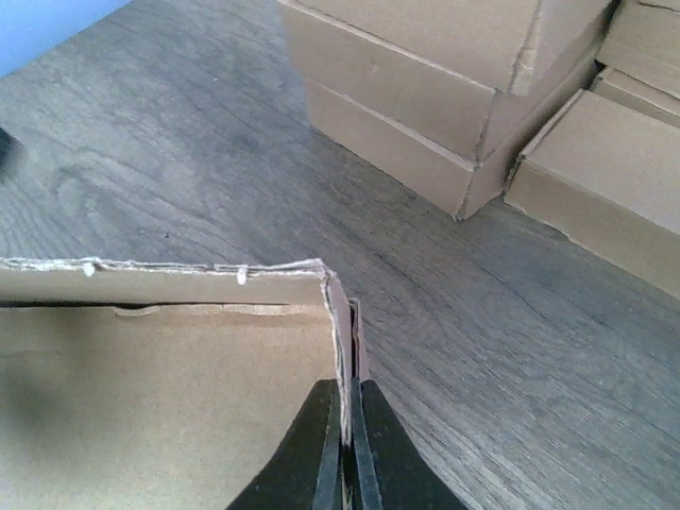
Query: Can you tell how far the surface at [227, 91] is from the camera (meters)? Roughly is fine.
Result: 0.45 meters
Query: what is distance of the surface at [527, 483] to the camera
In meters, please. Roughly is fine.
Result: 0.25 meters
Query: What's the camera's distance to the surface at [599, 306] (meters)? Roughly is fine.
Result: 0.30 meters
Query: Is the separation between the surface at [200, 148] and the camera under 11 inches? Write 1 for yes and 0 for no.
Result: 0
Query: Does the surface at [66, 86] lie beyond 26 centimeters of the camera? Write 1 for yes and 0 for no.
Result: 1
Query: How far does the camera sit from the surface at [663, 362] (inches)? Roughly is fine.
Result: 11 inches
